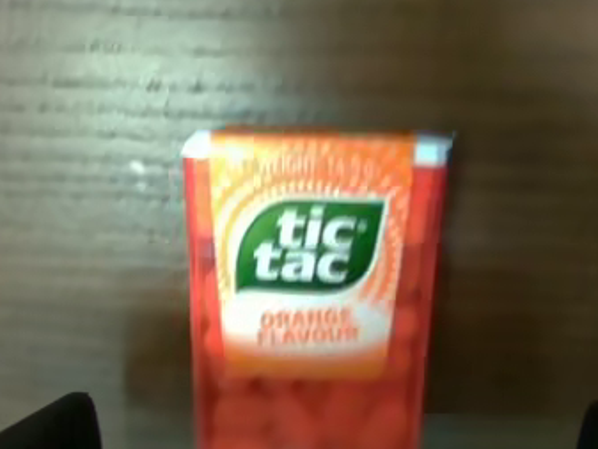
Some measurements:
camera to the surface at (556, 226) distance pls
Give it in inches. The estimated depth of the surface at (556, 226) from the camera is 3.7 inches.
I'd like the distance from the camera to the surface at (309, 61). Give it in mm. The surface at (309, 61) lies at roughly 91 millimeters from the camera.
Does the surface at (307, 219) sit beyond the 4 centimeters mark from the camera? yes
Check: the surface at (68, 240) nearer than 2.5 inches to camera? no
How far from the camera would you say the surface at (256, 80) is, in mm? The surface at (256, 80) appears at a camera distance of 92 millimeters.
